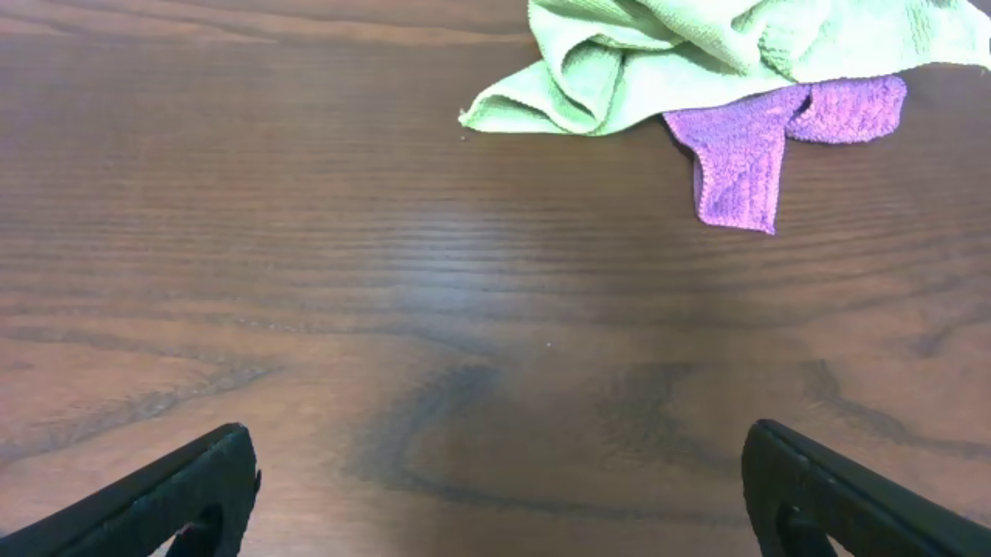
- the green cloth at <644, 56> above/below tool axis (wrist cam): up by 7 cm
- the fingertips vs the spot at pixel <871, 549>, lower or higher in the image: higher
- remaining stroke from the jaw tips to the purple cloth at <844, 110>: 19 cm
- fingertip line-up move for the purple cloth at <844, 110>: right by 17 cm / up by 4 cm
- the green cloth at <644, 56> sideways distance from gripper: right by 8 cm
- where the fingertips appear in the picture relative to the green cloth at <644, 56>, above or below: below
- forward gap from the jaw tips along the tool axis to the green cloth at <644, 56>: 20 cm
